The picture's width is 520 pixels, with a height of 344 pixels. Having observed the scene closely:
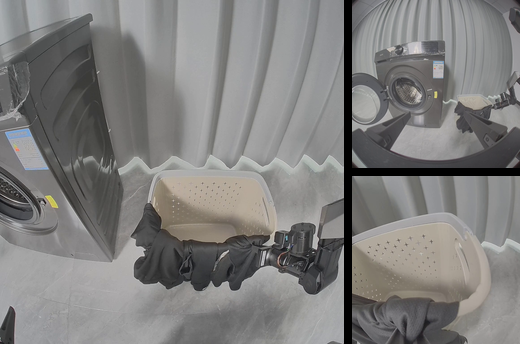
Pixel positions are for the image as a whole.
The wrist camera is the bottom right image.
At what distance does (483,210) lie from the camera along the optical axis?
0.56 meters

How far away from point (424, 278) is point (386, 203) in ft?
1.76

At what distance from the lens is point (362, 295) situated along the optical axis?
0.975 feet

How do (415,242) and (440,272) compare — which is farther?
(440,272)

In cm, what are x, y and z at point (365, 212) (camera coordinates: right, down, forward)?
(-42.3, -33.4, 48.5)

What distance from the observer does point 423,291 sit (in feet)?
1.49

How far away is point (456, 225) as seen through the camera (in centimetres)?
20.0

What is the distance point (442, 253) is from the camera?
0.31 meters

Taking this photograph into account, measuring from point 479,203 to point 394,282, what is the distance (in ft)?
2.11

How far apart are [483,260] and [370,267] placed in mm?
407

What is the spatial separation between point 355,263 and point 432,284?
0.34 metres

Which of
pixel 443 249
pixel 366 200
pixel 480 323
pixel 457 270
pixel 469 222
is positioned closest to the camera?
pixel 457 270

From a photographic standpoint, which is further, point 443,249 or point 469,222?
point 469,222

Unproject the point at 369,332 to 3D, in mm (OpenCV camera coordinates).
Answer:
(-78, 91, 77)

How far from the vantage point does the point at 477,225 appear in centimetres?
61.5

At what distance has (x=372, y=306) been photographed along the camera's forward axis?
0.08 metres

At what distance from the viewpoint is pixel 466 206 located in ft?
1.85
